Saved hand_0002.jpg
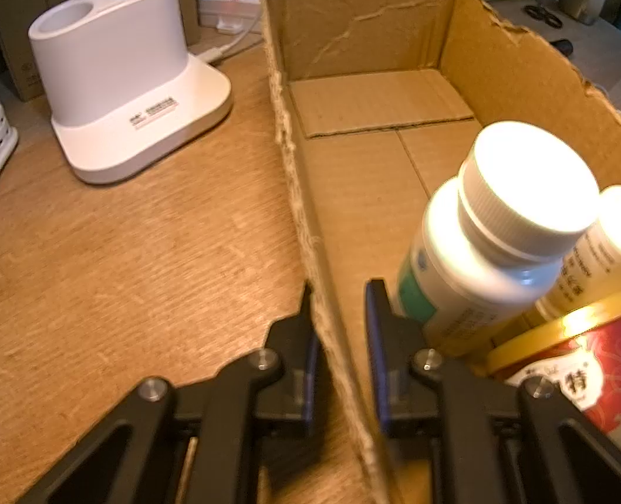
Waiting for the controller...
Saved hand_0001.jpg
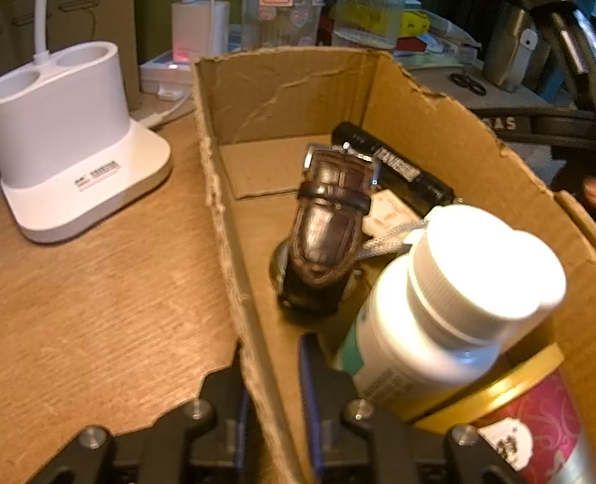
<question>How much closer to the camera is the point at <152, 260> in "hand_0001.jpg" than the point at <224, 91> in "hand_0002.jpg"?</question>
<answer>3.3 centimeters.</answer>
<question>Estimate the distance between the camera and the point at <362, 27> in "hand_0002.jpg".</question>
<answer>Roughly 18.1 centimeters.</answer>
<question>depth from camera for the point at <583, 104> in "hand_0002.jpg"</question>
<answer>Roughly 10.9 centimeters.</answer>
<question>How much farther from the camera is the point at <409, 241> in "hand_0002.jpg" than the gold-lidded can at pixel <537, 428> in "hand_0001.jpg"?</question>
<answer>8.5 centimeters.</answer>
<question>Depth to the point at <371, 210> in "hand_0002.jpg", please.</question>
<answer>Roughly 15.5 centimeters.</answer>
